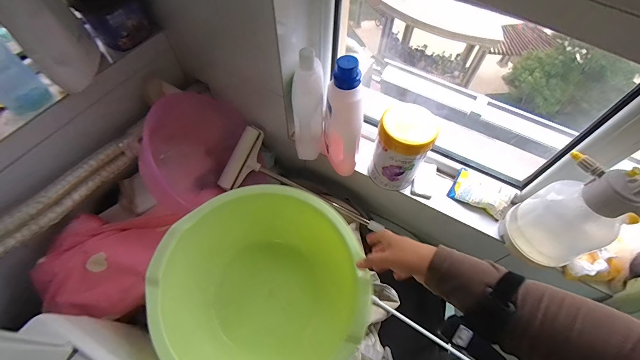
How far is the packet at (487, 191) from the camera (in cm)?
77.4
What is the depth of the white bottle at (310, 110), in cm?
73.8
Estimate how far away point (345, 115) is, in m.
0.66
